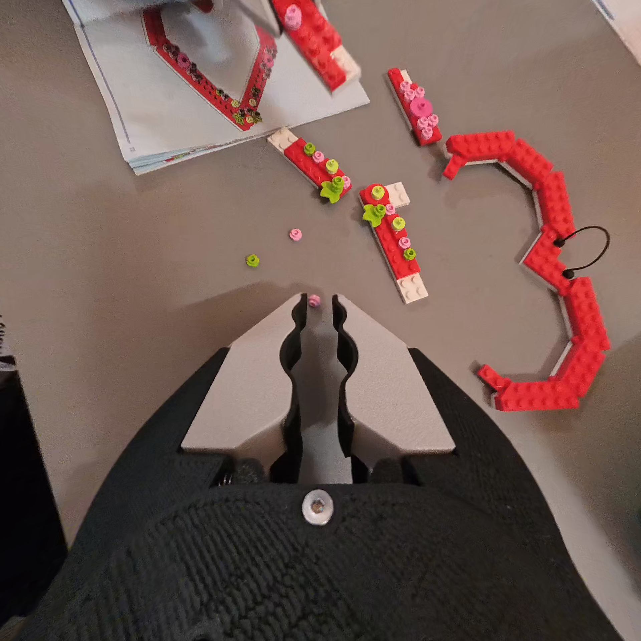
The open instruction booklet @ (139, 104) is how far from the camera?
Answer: 17.8 cm.
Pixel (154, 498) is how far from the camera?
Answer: 5.5 cm.
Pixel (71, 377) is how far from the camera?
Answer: 14.5 cm.
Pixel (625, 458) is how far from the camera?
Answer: 16.6 cm.
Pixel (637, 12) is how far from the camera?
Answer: 24.3 cm.
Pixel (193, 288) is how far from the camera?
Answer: 16.0 cm.
